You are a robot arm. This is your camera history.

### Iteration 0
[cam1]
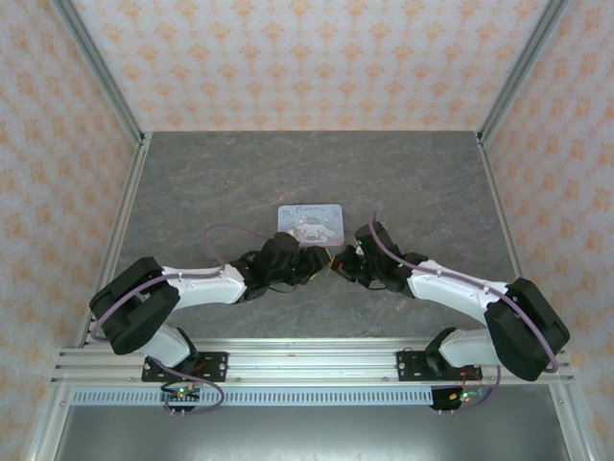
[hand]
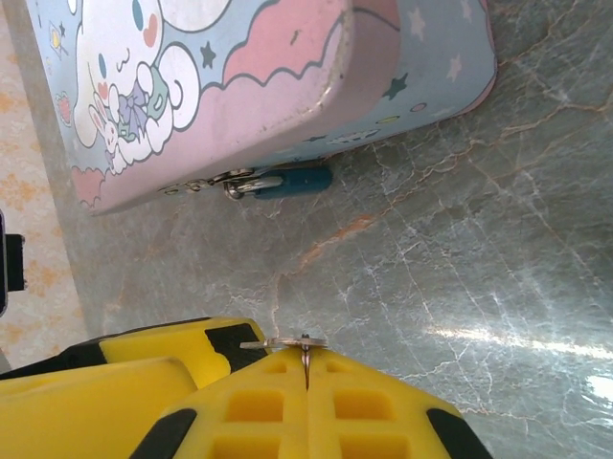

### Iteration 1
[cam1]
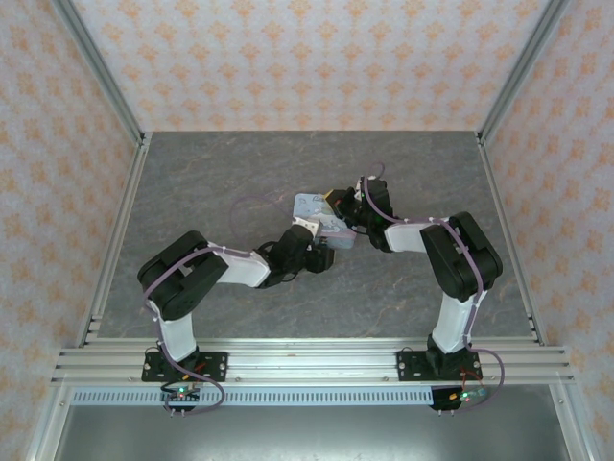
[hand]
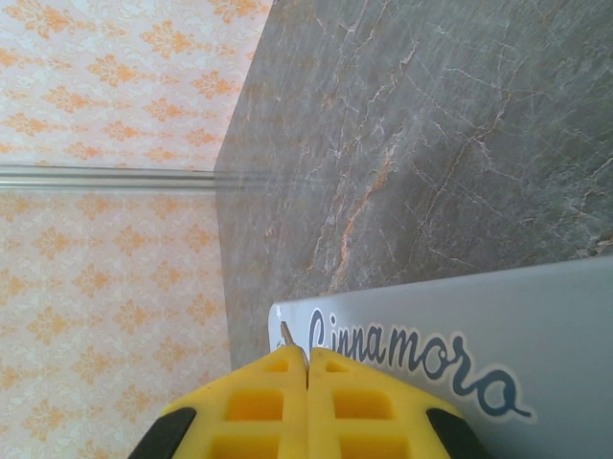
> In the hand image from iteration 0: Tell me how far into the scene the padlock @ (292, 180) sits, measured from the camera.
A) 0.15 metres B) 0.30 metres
A
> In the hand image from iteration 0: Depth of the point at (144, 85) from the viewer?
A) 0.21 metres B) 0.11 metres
B
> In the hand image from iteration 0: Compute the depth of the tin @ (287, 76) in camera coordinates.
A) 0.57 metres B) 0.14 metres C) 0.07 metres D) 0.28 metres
C
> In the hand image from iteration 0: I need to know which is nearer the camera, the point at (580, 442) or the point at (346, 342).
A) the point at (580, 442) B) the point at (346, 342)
A
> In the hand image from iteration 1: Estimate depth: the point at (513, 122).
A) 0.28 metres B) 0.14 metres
B
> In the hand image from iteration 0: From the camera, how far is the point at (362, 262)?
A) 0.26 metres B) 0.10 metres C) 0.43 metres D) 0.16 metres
D
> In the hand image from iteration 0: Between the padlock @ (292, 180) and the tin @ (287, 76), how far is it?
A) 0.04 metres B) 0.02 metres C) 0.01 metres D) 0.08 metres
D
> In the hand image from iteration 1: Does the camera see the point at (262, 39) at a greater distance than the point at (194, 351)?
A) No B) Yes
A
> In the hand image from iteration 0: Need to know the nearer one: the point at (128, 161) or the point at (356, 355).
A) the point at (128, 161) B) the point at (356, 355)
A
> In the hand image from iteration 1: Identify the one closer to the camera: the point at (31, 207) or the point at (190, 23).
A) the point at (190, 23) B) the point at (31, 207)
A
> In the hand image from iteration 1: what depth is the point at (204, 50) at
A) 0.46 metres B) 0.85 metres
A
